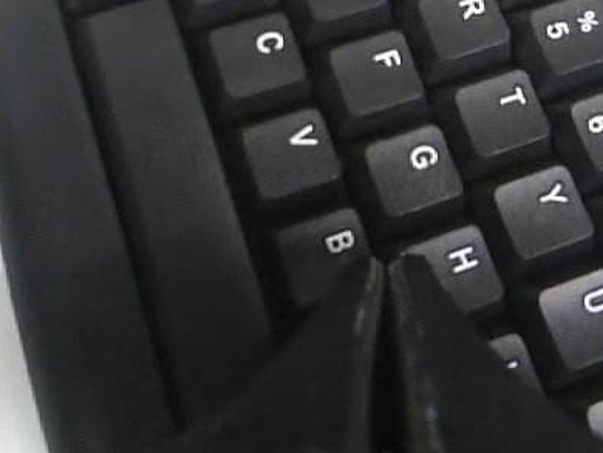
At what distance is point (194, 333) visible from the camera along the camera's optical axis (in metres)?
0.126

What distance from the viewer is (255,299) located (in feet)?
0.415

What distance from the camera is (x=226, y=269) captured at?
5.02 inches

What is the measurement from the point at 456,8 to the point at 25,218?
0.275ft

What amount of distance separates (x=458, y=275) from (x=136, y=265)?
5.3 cm

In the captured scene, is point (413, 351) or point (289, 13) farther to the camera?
point (289, 13)

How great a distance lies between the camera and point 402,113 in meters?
0.133

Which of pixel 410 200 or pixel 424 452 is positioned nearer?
pixel 424 452

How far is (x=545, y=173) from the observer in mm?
130

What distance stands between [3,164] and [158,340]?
4.2 cm

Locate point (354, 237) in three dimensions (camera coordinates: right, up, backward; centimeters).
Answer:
(0.9, -0.2, -12.8)

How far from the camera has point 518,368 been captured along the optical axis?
0.124 metres

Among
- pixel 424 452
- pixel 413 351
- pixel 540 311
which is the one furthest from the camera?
pixel 540 311

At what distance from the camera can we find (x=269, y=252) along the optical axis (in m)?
0.129

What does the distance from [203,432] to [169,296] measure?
0.059m

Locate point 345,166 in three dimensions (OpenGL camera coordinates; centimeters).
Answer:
(0.8, 1.0, -13.2)

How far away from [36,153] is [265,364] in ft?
0.175

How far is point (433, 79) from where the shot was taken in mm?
135

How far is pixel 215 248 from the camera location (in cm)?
12.8

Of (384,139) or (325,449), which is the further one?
(384,139)

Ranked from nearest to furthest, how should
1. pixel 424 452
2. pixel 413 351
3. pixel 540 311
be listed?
pixel 424 452 → pixel 413 351 → pixel 540 311

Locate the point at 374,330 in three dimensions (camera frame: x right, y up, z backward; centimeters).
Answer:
(0.9, -1.2, -9.4)
